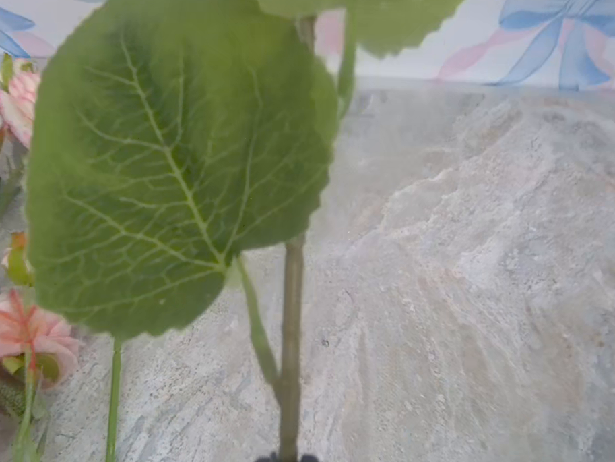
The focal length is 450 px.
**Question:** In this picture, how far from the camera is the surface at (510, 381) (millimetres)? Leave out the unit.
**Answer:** 323

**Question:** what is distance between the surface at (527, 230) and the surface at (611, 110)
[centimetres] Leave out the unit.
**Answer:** 19

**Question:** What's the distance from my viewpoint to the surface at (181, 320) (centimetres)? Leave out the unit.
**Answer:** 9

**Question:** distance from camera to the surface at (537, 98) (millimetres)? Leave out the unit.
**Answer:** 459

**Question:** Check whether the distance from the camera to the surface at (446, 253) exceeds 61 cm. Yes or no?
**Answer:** No

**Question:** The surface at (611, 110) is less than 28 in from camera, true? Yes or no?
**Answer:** Yes

